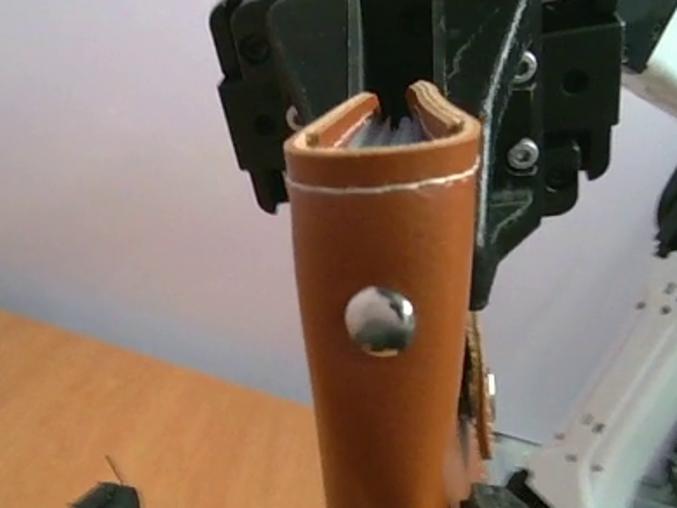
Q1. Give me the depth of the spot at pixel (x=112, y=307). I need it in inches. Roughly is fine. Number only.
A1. 33

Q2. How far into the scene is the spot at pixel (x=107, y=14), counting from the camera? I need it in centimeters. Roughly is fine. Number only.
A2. 73

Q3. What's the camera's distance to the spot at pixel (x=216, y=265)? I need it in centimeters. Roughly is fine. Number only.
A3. 80

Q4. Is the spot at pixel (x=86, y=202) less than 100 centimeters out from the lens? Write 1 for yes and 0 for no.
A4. 1

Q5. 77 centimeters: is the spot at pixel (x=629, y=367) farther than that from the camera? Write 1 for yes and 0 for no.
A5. 0

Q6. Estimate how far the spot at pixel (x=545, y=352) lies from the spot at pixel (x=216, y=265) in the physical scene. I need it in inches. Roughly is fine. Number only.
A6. 16

